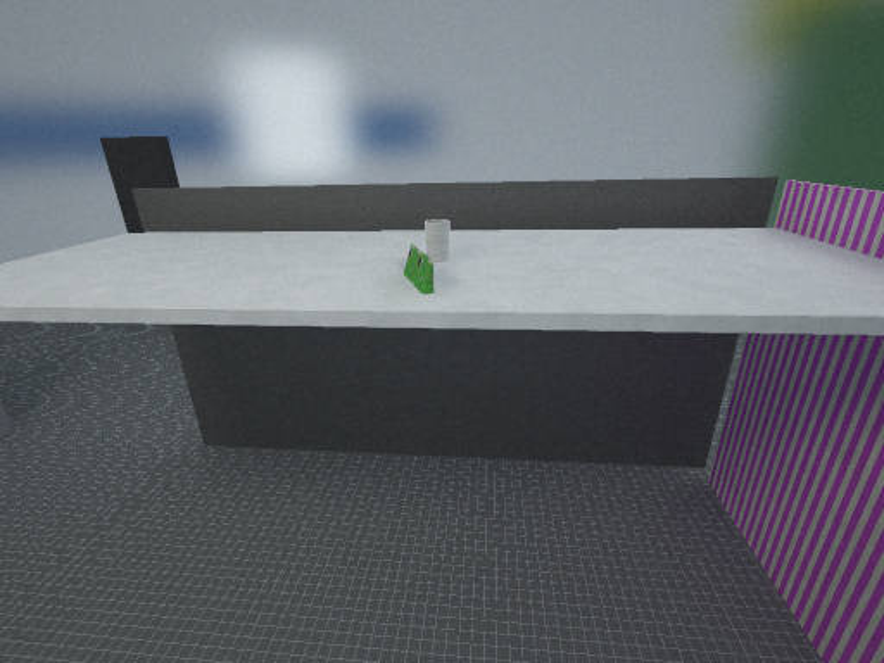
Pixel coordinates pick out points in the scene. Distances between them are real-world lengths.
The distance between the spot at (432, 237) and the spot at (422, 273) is 190mm.
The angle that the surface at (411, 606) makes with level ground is 0°.
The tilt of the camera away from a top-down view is 67°.
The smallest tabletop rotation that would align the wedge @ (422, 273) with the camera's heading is 17°.
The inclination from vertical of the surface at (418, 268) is 19°.
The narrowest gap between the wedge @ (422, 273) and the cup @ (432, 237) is 89mm.
